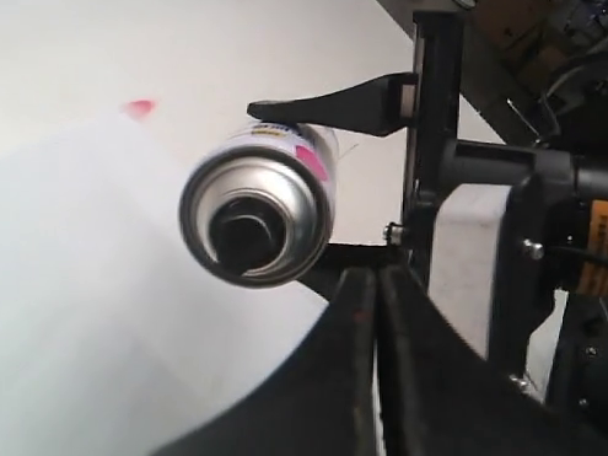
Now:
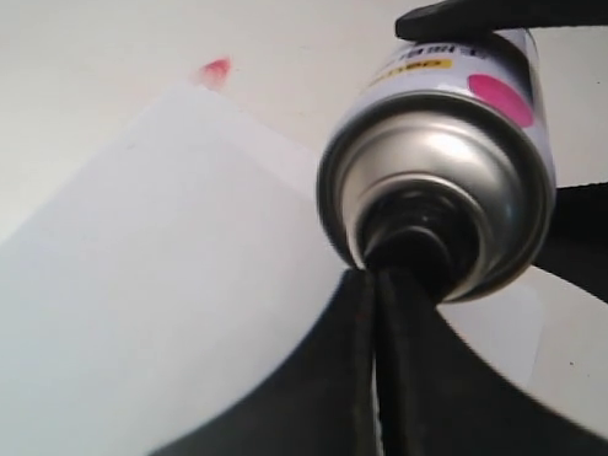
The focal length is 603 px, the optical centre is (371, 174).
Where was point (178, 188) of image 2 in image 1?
[82, 186]
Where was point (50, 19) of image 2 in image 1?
[22, 40]
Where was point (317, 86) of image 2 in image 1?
[216, 144]
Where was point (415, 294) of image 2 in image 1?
on the gripper
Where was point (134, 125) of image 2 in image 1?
[63, 133]
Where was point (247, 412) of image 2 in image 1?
on the gripper
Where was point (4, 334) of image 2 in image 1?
out of view
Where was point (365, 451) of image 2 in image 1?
on the gripper
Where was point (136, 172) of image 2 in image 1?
[54, 166]
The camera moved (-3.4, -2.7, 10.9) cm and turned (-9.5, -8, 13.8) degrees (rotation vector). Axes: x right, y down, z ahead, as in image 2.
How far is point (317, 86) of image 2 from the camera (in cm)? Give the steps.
In image 1: (216, 144)
Lens distortion: small
Corrected for the turn = (216, 144) rotated by (9.5, 8, -13.8) degrees = (286, 73)
Shift in x = 286 - 317 = -31 px
Pixels from centre = 286 - 371 = -85 px
Depth = (focal length * move right - pixels from centre * move ahead) / shift = (603 * (-3.4) - (-85) * 10.9) / (-31) = (-2050.2 - (-926.5)) / (-31) = -1123.7 / (-31) = 36.2 cm
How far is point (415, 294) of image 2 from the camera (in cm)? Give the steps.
In image 1: it moves with the camera, so can't triangulate
Depth by eye: about 10.3 cm
